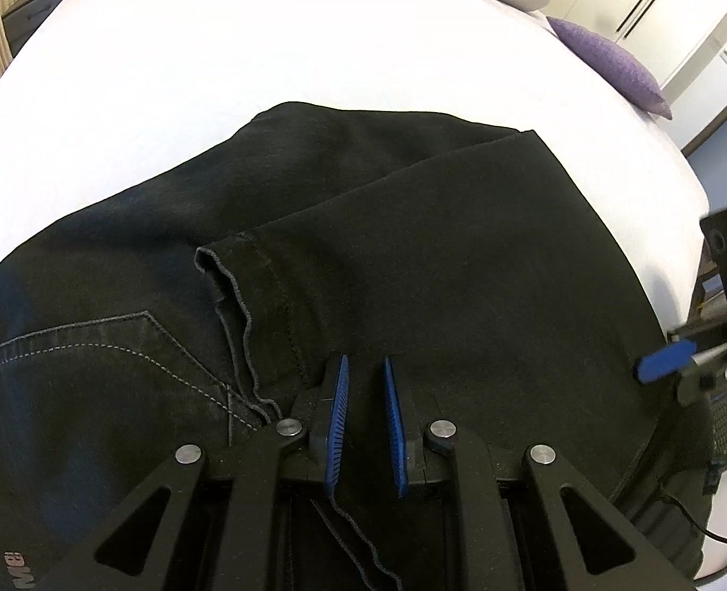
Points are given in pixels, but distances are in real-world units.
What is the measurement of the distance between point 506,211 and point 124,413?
236mm

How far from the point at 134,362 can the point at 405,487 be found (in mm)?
113

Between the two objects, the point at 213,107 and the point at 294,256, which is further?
the point at 213,107

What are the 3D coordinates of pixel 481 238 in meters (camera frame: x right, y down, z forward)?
(0.069, -0.033, 0.182)

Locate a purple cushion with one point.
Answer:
(612, 64)

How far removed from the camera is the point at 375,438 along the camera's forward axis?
12.2cm

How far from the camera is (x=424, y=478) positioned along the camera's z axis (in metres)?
0.069

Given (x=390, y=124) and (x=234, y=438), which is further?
(x=390, y=124)

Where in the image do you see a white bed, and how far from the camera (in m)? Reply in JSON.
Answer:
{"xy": [214, 73], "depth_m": 0.218}

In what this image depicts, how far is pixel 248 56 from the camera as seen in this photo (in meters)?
0.237

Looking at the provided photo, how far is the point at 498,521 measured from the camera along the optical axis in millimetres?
48

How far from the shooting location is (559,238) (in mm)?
208

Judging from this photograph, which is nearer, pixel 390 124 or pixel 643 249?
pixel 390 124

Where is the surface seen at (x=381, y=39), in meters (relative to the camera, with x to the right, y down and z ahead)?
(0.021, -0.307, 0.308)

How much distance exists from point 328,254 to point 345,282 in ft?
0.050

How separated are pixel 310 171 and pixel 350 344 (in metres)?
0.096

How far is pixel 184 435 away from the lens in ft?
0.346

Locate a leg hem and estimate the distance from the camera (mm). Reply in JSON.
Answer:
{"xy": [225, 280], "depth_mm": 128}

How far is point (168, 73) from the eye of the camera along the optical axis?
0.206 meters

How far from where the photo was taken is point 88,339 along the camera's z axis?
4.18 inches
